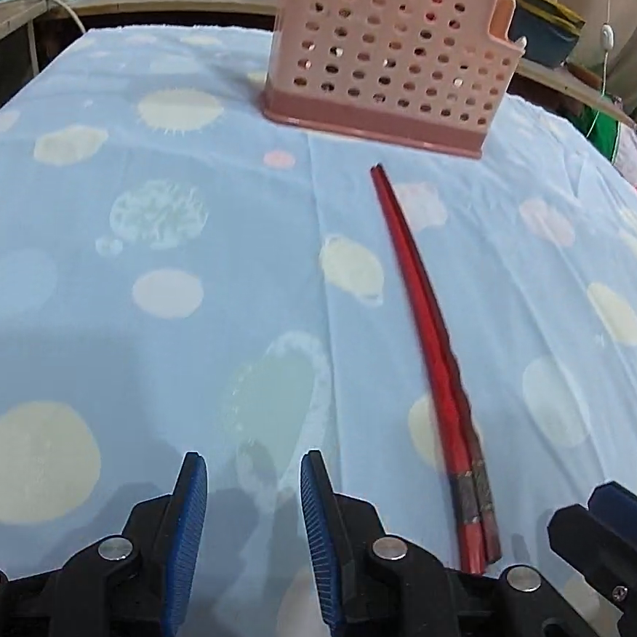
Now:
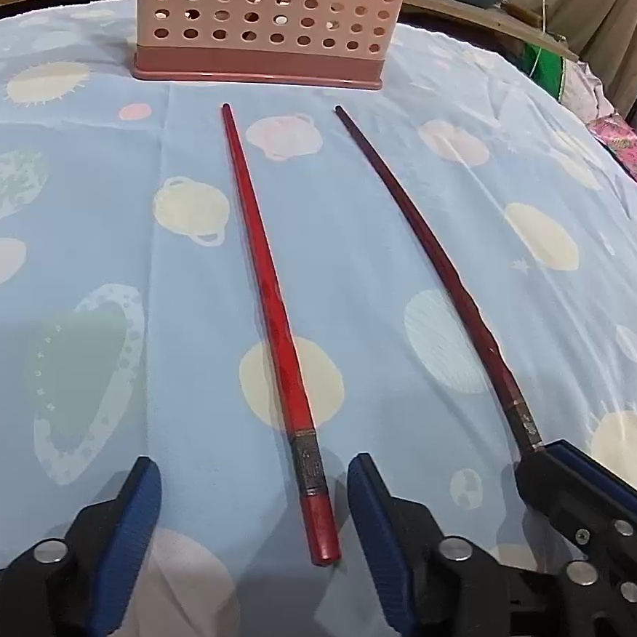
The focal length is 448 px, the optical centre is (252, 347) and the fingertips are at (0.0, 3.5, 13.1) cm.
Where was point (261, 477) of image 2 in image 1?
[426, 511]
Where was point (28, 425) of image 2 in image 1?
[230, 458]
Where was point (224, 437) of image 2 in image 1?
[402, 476]
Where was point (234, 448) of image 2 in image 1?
[403, 486]
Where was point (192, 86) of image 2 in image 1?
[326, 138]
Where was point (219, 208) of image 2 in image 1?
[374, 269]
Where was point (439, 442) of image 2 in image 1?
[549, 488]
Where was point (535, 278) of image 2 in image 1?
[610, 352]
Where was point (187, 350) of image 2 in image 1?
[368, 399]
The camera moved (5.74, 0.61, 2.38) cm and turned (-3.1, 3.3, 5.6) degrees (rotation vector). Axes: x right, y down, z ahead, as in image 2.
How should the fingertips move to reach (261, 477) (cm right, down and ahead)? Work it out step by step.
Match in image 1: (426, 511)
Lens distortion: too large to triangulate
Depth by eye ≈ 12.6 cm
Right of the camera ≈ 0.3 cm
Down from the camera ≈ 3.8 cm
Offset = (right, down, depth) - fingertips = (0.3, 3.8, 12.6) - (0.0, 3.5, 13.1) = (0.3, 0.3, -0.5) cm
Between the fingers? yes
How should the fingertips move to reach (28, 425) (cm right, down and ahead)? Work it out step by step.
Match in image 1: (230, 458)
Lens distortion: too large to triangulate
Depth by eye ≈ 12.6 cm
Right of the camera ≈ -7.0 cm
Down from the camera ≈ 2.4 cm
Offset = (right, down, depth) - fingertips = (-7.0, 2.4, 12.6) - (0.0, 3.5, 13.1) = (-7.0, -1.1, -0.5) cm
Between the fingers? no
